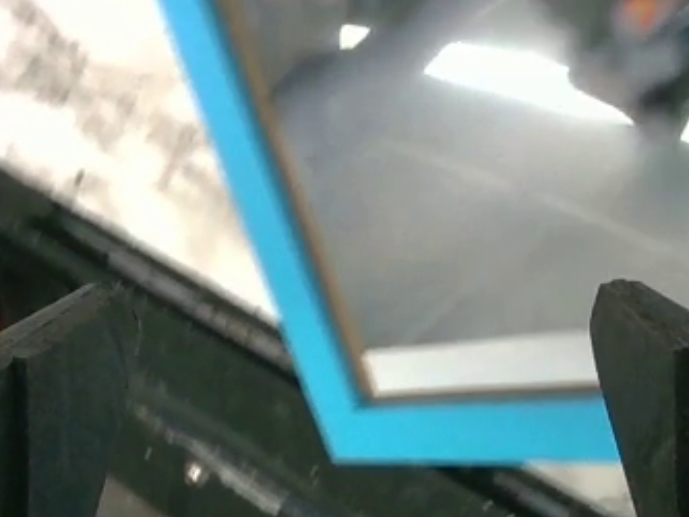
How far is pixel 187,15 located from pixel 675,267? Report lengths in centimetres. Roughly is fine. About 18 cm, straight-line.
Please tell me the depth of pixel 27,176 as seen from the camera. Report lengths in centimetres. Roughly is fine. I'd estimate 40 cm.
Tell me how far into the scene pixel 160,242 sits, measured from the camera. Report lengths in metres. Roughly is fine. Maybe 0.36 m.
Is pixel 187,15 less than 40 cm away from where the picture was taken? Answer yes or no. Yes.
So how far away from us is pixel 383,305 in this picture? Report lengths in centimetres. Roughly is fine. Depth: 28 cm.
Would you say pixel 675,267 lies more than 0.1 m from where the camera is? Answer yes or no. Yes.
